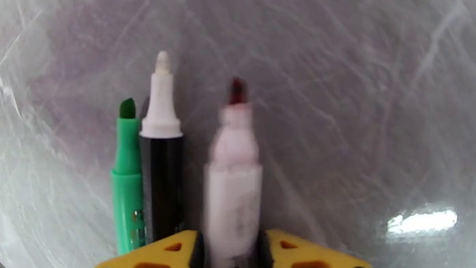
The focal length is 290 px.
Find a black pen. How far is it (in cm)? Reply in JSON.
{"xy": [163, 157], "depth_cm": 8.8}
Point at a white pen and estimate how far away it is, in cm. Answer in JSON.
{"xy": [233, 185], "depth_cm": 7.8}
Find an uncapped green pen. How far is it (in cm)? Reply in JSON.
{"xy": [126, 178], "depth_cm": 9.3}
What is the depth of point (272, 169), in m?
0.090
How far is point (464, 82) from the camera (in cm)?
6.9
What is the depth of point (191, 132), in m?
0.098
